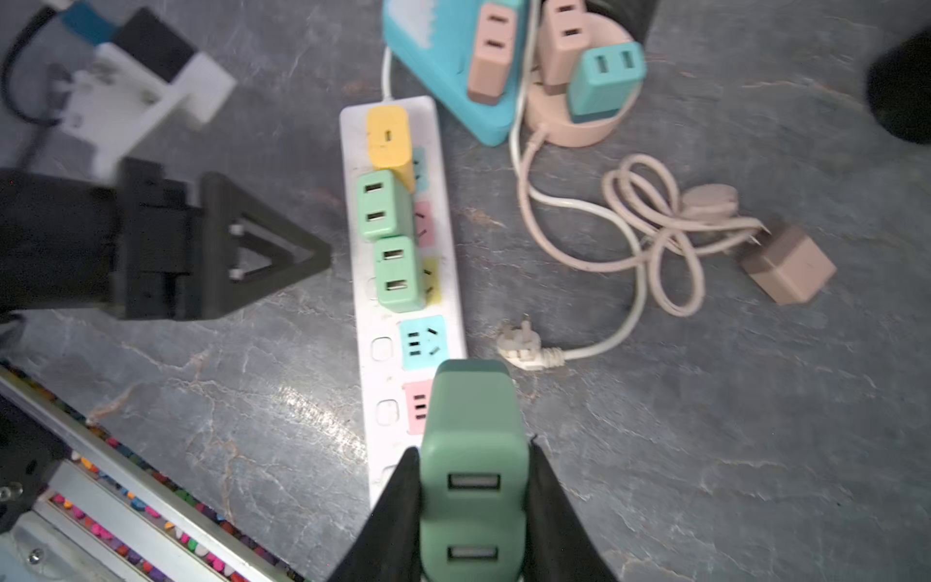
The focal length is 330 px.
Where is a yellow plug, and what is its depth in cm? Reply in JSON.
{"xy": [386, 124], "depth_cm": 22.0}
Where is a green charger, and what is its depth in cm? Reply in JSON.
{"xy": [473, 451], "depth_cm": 7.9}
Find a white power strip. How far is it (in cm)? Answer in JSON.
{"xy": [405, 342], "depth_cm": 24.1}
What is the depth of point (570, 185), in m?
0.290
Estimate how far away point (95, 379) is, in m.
0.267
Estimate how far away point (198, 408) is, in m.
0.263
